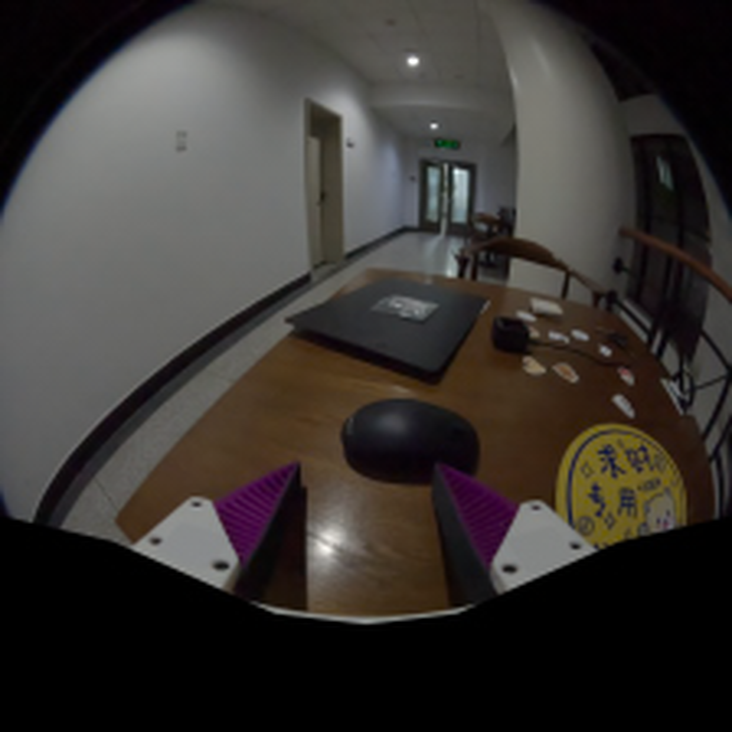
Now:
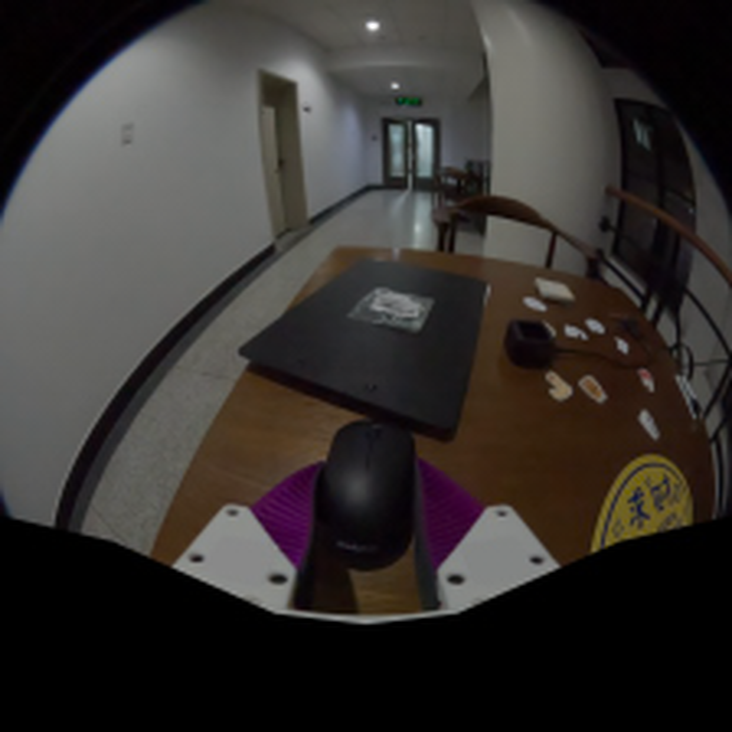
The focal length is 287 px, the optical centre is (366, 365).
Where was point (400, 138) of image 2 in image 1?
[436, 181]
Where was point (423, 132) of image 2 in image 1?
[459, 176]
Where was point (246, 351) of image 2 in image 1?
[293, 320]
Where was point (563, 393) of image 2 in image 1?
[536, 371]
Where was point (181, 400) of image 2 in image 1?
[206, 400]
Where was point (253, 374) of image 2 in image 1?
[294, 338]
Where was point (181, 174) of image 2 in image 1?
[229, 191]
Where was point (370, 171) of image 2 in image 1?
[407, 213]
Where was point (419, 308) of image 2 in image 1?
[426, 308]
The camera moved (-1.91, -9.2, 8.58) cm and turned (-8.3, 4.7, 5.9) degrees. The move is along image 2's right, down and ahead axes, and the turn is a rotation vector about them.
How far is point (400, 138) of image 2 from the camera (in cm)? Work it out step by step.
Match in image 1: (436, 181)
Lens distortion: too large to triangulate
Depth ~ 501.3 cm
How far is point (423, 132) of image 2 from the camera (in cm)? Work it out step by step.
Match in image 1: (459, 176)
Lens distortion: too large to triangulate
Depth ~ 477.8 cm
